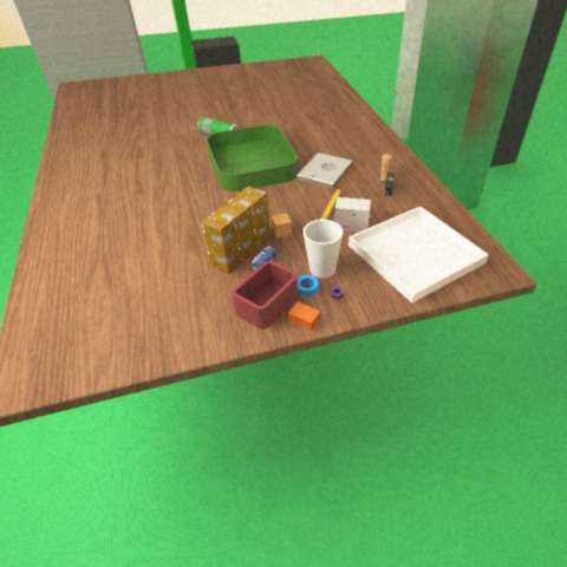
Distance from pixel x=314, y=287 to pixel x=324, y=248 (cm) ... 9.0 cm
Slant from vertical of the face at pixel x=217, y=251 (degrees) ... 0°
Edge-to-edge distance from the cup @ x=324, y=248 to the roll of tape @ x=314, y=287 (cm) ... 1.8 cm
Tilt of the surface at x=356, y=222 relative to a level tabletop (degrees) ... 90°
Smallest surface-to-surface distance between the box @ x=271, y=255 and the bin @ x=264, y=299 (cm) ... 3.8 cm
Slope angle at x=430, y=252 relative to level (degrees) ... 0°
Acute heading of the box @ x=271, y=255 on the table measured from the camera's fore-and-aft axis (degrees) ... 36°
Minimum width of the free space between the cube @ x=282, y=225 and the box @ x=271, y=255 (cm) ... 6.1 cm
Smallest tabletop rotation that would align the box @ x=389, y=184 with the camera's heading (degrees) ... 17°
